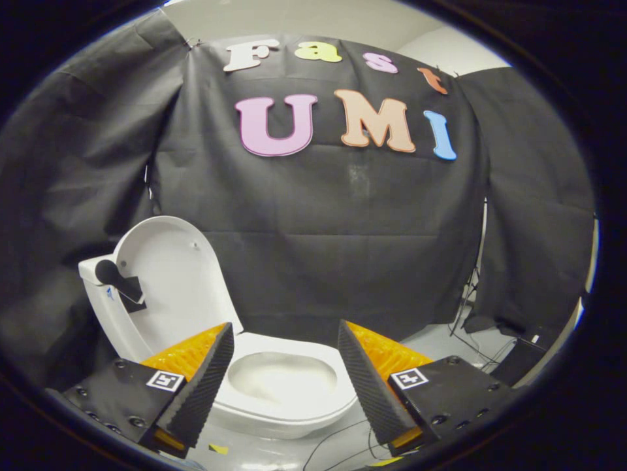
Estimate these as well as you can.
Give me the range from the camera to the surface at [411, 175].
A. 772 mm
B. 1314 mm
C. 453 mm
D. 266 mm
A
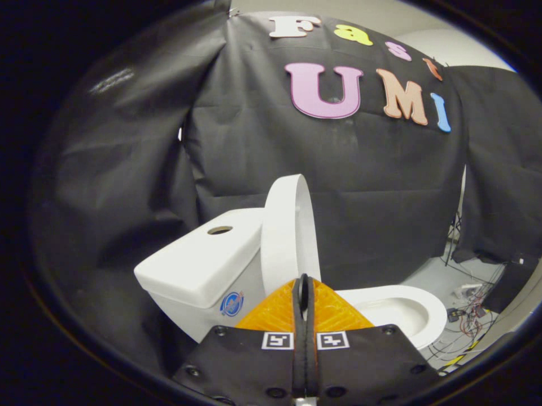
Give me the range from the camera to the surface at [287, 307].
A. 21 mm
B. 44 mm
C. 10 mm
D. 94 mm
D
